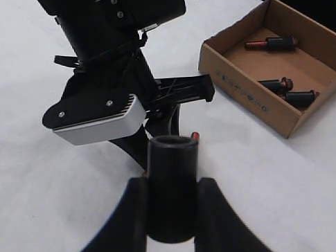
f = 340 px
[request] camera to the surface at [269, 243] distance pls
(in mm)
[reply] 338 mm or so.
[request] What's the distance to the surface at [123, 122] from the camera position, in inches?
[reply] I'd estimate 8.6 in.
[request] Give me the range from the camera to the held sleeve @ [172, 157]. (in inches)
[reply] I'd estimate 4.4 in.
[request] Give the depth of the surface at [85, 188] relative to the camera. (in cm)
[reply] Approximately 36.2 cm.
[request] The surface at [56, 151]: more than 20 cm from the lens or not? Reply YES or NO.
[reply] YES.
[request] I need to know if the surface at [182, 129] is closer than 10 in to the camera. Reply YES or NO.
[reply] NO.
